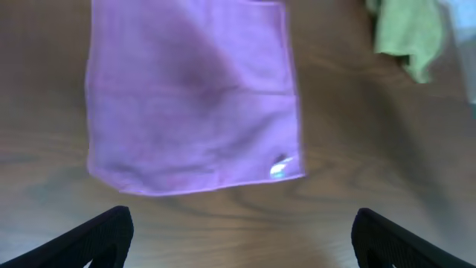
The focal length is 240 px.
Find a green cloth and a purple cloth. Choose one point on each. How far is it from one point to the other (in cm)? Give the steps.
Green cloth: pixel (410, 28), depth: about 52.4 cm
Purple cloth: pixel (192, 95), depth: about 33.0 cm
Gap in the image plane: about 47.5 cm
Depth gap = 52.4 - 33.0 = 19.4 cm
Total distance = sqrt(gap in the image plane^2 + depth gap^2) = sqrt(47.5^2 + 19.4^2) = 51.3 cm
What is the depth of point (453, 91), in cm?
64.4
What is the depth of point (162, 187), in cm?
29.5
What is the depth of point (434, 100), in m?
0.596
